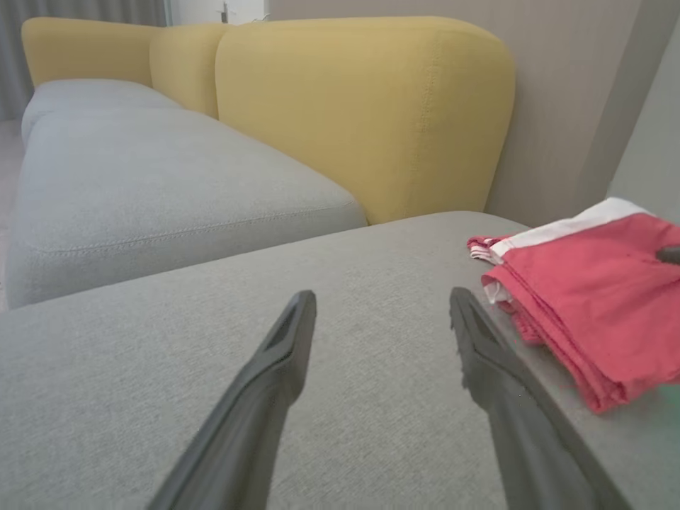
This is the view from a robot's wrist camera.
the spot at pixel x=652, y=445 distance from lens: 0.20 m
the spot at pixel x=295, y=476 depth (from camera): 0.17 m
the spot at pixel x=113, y=176 depth from viewpoint: 0.63 m
distance from camera to the spot at pixel x=361, y=373: 0.23 m
